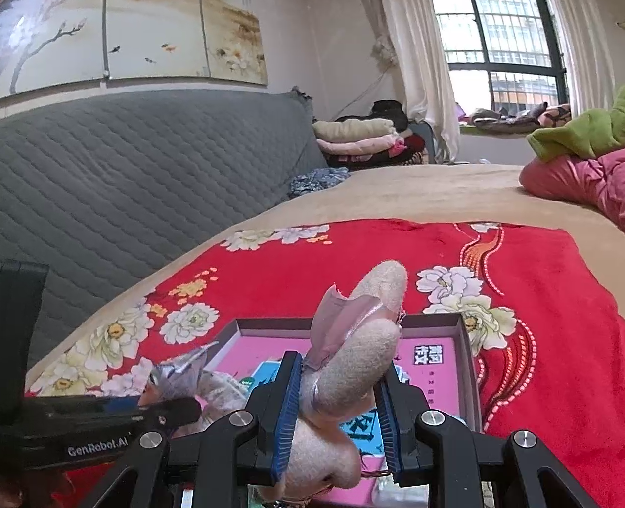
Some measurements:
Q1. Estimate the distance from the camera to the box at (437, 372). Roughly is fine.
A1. 11 inches

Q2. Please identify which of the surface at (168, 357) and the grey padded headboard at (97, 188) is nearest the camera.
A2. The surface at (168, 357)

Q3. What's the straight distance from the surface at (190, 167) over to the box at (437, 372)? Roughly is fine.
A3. 38 inches

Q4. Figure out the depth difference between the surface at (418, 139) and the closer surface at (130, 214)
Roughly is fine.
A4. 60 inches

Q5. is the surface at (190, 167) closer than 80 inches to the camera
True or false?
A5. True

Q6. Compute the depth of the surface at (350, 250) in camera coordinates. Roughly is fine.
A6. 23 inches

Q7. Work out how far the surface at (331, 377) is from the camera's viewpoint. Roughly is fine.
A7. 4 inches

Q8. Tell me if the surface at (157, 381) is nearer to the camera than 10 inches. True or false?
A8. True

